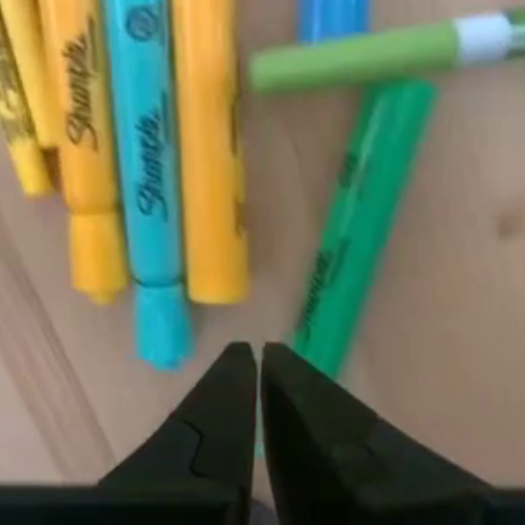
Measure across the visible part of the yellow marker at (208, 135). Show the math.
Real size ≈ 1.6 cm
Edges: (180, 137), (237, 135)
Apparent size = √((237 − 180)² + (137 − 135)²) = 57 px
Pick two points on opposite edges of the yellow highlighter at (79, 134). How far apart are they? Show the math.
Real size ≈ 1.4 cm
Edges: (60, 137), (110, 131)
Apparent size = √((110 − 60)² + (137 − 131)²) = 50 px
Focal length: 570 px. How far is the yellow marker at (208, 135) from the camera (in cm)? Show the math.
Depth = focal length × real size / apparent size = 570 × 1.6 / 57 = 16.0 cm
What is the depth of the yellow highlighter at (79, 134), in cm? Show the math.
Depth = focal length × real size / apparent size = 570 × 1.4 / 50 = 16.0 cm
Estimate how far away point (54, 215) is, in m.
0.185
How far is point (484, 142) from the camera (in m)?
0.157
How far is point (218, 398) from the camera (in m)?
0.078
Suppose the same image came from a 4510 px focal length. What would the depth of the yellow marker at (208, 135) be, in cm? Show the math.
Depth = focal length × real size / apparent size = 4510 × 1.6 / 57 = 126.6 cm
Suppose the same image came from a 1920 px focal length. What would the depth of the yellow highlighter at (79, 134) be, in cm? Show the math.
Depth = focal length × real size / apparent size = 1920 × 1.4 / 50 = 53.8 cm
